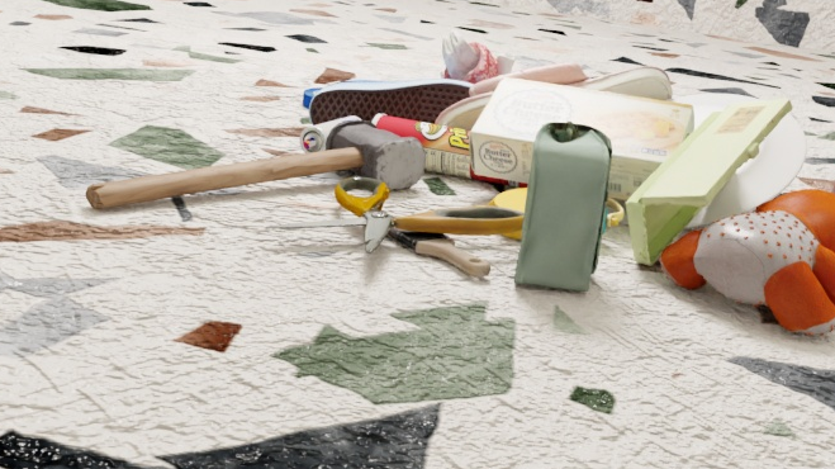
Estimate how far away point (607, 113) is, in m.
1.134
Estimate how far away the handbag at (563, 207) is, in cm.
94.4
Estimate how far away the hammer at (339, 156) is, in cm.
107.5
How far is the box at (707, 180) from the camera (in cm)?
105.6
